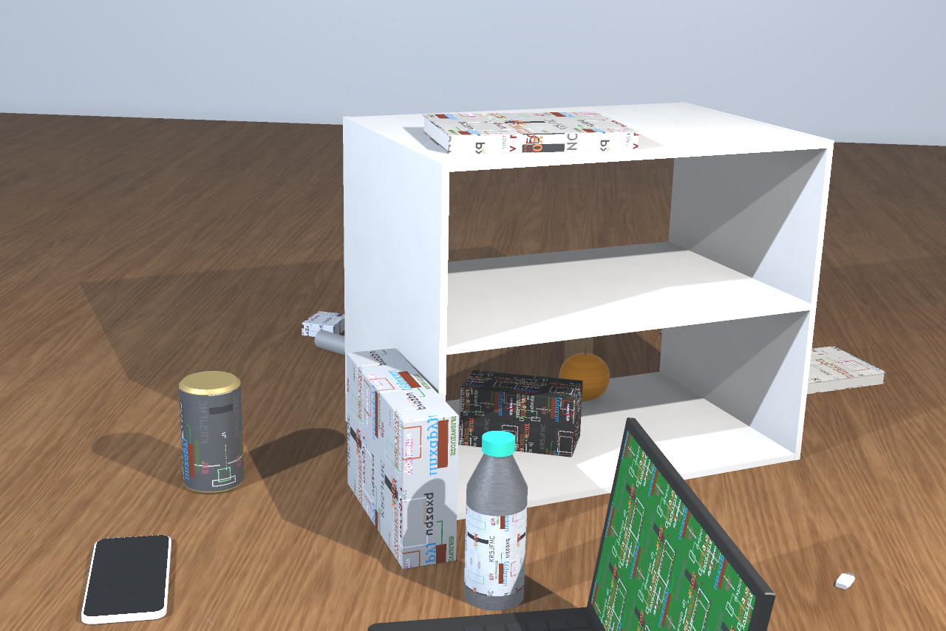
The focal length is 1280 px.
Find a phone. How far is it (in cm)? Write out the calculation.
Pixel: (128, 580)
Endpoints: (88, 580), (168, 580)
Size in the image = 168 - 88 = 80 px
Real size ≈ 7.5 cm
Depth = focal length × real size / size in the image = 1280 × 7.5 / 80 = 120.0 cm
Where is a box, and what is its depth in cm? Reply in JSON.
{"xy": [403, 456], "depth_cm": 120.9}
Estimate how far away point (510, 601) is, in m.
1.18
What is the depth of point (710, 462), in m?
1.49
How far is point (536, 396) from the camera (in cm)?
147.8
